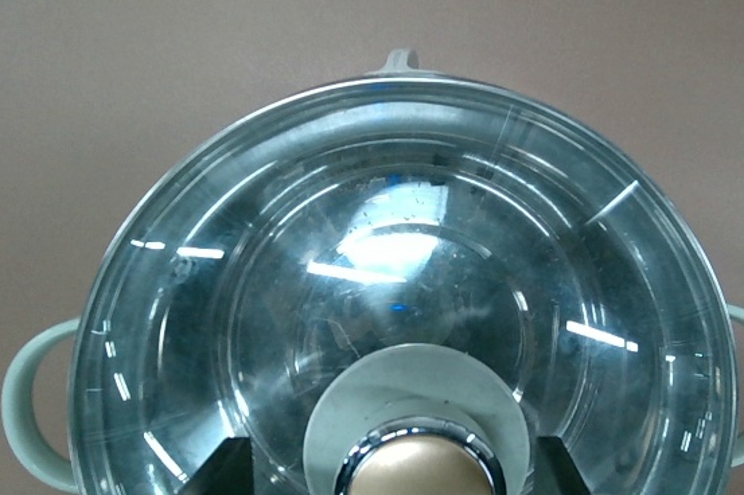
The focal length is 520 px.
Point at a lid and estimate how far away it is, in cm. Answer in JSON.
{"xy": [373, 214], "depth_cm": 22.4}
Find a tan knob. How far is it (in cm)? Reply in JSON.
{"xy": [420, 494], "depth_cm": 13.4}
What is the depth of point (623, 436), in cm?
21.6
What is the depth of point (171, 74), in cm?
30.7
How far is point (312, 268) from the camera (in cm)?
22.8
